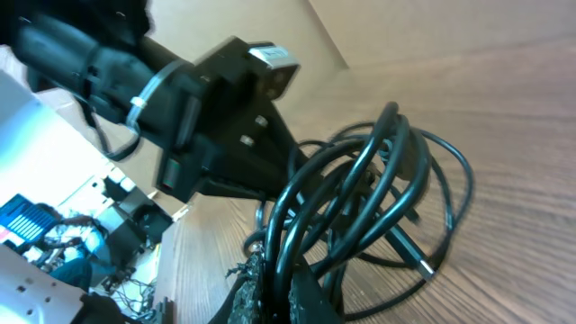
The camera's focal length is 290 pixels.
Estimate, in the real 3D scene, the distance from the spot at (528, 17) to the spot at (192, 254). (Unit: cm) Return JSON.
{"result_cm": 76.1}

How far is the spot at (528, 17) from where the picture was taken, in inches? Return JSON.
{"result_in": 17.3}

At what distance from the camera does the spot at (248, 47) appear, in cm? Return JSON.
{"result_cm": 17.7}

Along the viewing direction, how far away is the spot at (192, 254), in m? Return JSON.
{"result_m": 0.669}

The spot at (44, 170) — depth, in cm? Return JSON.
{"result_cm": 330.4}

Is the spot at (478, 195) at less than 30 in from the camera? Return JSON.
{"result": true}

